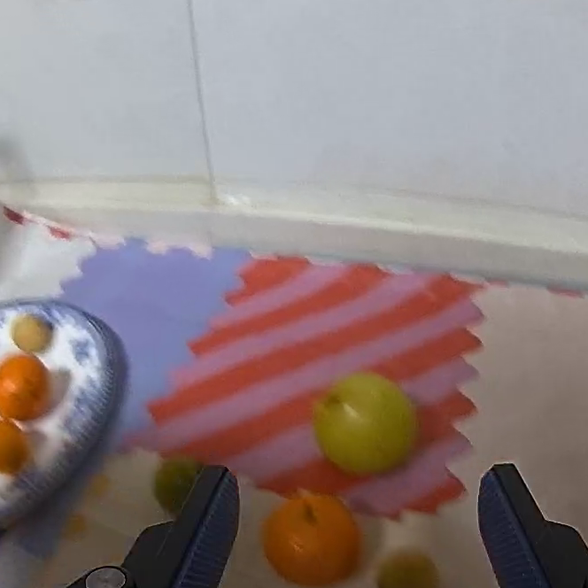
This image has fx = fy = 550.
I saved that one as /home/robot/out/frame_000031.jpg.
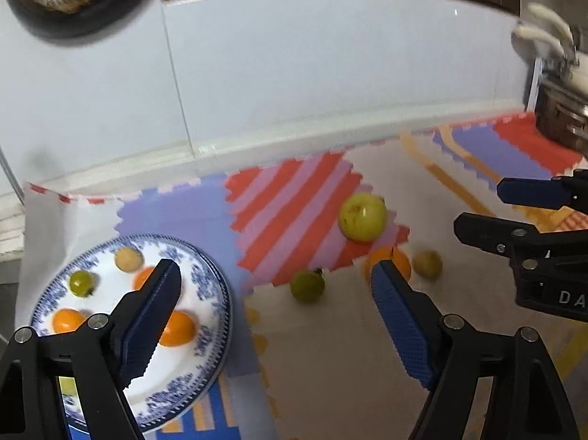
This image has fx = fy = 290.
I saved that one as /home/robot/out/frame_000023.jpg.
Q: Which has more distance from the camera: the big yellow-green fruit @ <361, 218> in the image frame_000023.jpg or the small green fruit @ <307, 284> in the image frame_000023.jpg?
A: the big yellow-green fruit
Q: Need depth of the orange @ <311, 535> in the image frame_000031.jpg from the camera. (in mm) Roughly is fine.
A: about 204 millimeters
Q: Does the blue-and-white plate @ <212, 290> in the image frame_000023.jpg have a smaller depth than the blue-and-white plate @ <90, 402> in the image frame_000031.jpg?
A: yep
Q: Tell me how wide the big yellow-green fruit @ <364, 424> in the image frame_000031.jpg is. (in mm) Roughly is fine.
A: about 50 millimeters
